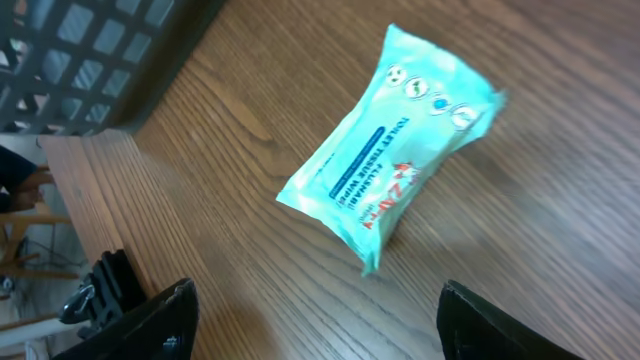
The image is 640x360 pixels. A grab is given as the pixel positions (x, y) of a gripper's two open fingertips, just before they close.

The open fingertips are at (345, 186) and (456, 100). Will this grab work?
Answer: No

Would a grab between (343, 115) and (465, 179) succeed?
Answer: Yes

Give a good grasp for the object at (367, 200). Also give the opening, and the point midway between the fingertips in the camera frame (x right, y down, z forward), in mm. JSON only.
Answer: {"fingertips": [[355, 99], [456, 188]], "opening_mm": 85, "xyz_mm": [51, -23, 196]}

